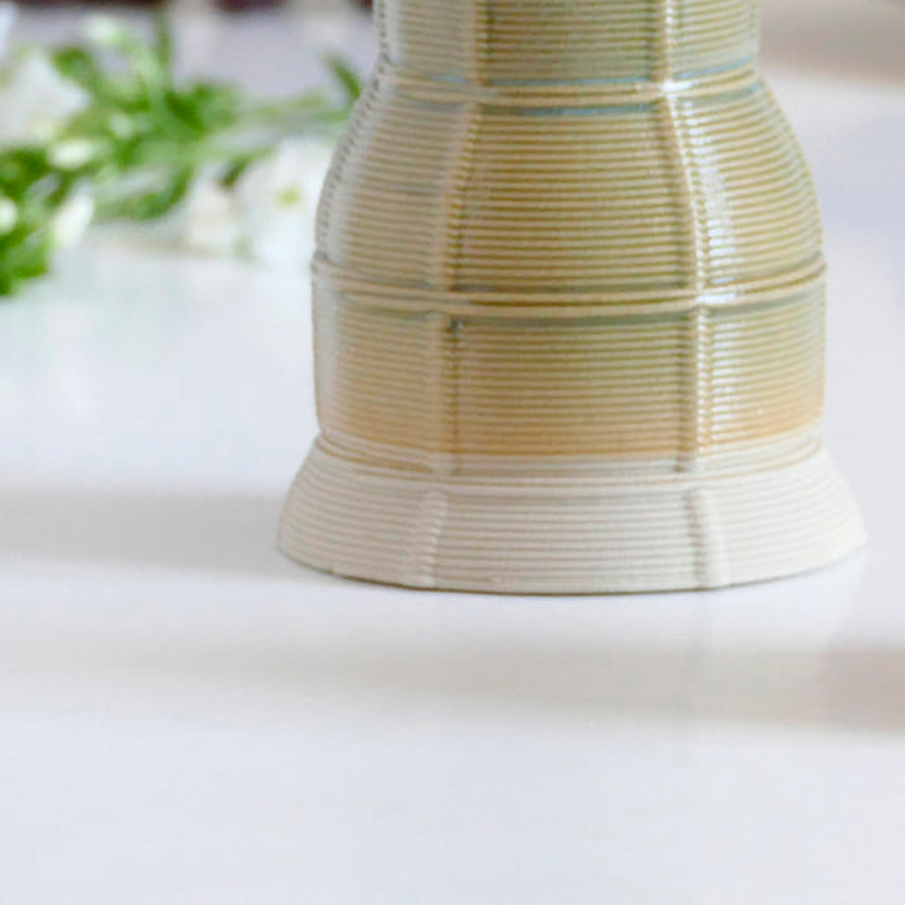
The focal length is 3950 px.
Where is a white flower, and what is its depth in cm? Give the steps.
Pixel: (284, 201)
Edge pixels: (265, 262), (301, 138)
Apparent size = sqrt((301 - 265)^2 + (262 - 138)^2) = 129 px
Actual size: about 2.1 cm
Distance from the camera = focal length * actual size / apparent size = 3950 * 2.1 / 129 = 64.3 cm
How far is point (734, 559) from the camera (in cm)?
47.6
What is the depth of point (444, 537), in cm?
47.7
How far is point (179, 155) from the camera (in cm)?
65.7
